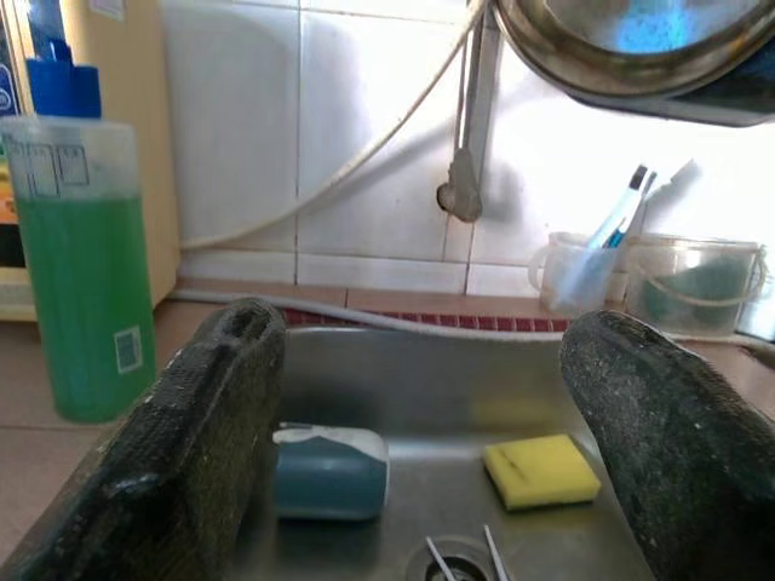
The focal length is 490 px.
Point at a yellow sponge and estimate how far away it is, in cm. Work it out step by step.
Position in the image: (541, 471)
Edge pixels: (492, 478), (589, 466)
Size in pixels = √((589 − 492)² + (478 − 466)²) = 98 px
Real size ≈ 9.9 cm
Distance from the camera = focal length × real size / size in pixels = 490 × 9.9 / 98 = 49.5 cm
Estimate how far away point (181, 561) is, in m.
0.06
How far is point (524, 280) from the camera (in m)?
0.55
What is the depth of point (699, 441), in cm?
6.4
